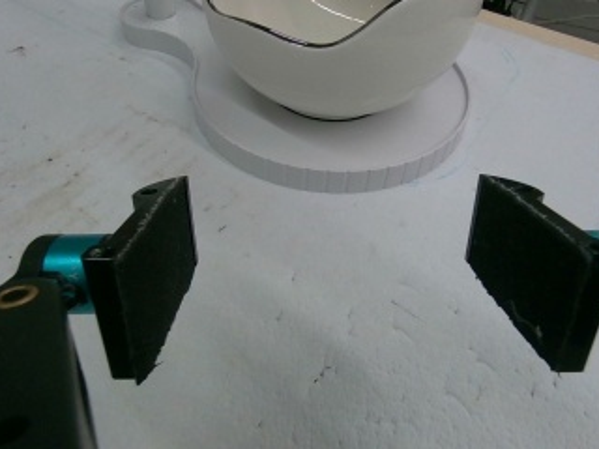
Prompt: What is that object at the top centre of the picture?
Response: a white bowl

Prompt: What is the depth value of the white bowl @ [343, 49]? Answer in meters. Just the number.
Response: 0.159

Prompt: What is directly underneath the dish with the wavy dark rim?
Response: a round white base

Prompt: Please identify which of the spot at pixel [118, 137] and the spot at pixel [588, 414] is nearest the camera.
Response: spot at pixel [588, 414]

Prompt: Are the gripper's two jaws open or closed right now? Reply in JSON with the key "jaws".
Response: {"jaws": "open"}

